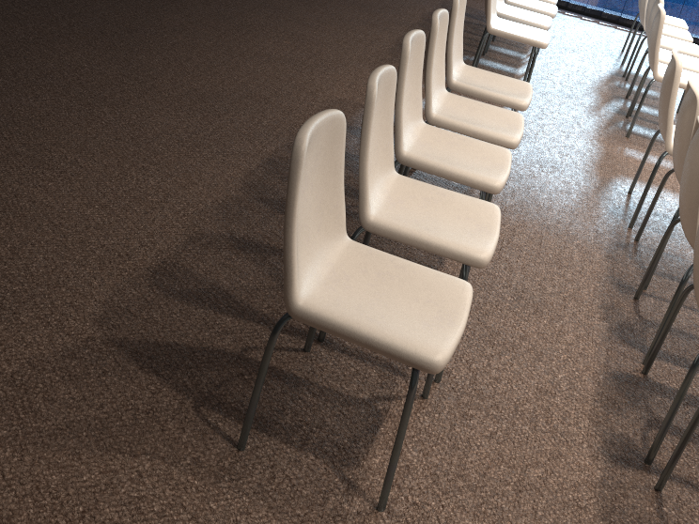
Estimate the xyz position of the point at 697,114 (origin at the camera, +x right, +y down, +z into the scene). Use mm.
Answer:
(1460, -614, 3377)

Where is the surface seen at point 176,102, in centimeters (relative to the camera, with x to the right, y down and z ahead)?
(-94, -86, 439)

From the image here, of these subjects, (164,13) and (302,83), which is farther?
(164,13)

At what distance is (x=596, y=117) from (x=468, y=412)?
12.3 ft

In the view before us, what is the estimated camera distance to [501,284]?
3.48 metres

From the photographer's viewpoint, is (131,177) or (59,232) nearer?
(59,232)

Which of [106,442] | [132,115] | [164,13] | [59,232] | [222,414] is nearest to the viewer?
[106,442]

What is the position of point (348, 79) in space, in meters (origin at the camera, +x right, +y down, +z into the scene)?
(-0.01, -1.21, 5.39)

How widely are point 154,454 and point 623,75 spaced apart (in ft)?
19.9

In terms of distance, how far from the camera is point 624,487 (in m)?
2.59

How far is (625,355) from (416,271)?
119 centimetres

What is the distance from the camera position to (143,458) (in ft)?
7.48

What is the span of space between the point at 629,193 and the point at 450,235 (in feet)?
7.77

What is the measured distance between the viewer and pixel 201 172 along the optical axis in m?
3.75

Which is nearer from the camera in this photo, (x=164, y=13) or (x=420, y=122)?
(x=420, y=122)

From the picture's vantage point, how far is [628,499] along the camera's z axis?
2556mm

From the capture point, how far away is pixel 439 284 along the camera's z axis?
2424mm

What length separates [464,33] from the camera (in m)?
7.29

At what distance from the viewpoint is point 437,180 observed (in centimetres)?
425

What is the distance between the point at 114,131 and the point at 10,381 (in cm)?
179

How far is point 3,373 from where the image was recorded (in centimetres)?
243

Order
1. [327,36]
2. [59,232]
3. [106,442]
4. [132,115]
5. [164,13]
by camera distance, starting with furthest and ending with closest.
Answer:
1. [327,36]
2. [164,13]
3. [132,115]
4. [59,232]
5. [106,442]

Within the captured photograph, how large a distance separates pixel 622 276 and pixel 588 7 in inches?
255
